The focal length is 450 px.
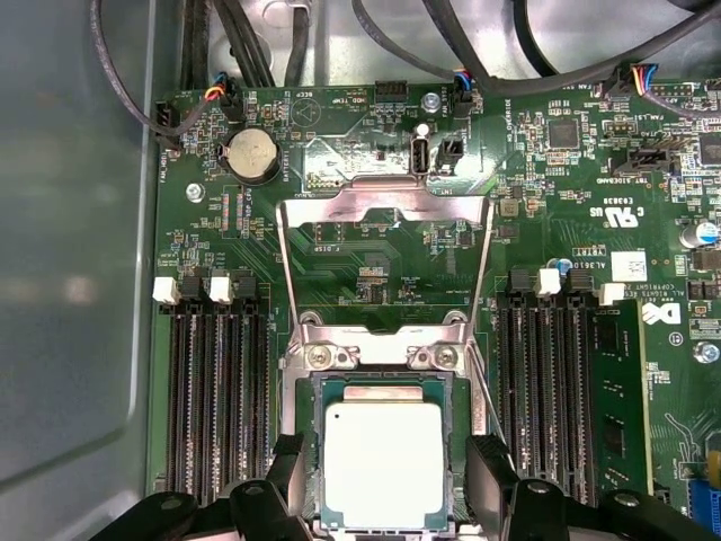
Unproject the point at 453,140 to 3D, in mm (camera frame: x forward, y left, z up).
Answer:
(167, -35, 51)

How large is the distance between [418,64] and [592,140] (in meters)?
0.08

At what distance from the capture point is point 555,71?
17.9cm

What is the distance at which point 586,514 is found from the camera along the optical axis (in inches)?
3.90

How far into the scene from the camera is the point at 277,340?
0.561ft

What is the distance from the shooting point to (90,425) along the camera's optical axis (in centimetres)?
14.1

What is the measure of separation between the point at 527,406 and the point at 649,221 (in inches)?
3.36

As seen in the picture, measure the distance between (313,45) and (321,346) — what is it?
0.13 m

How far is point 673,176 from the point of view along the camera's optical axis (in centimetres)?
17.1

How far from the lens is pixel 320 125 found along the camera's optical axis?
179mm

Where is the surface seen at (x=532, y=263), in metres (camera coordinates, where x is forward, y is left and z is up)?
(0.171, -0.066, 0.005)

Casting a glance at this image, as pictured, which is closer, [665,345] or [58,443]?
[58,443]

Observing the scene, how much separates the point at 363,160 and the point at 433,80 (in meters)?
0.05

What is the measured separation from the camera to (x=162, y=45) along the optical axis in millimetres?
186

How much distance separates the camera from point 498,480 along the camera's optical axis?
0.11 meters

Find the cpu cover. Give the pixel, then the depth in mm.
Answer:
[389,200], 174 mm

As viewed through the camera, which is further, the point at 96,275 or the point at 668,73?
the point at 668,73

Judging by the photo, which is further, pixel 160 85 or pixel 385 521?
pixel 160 85
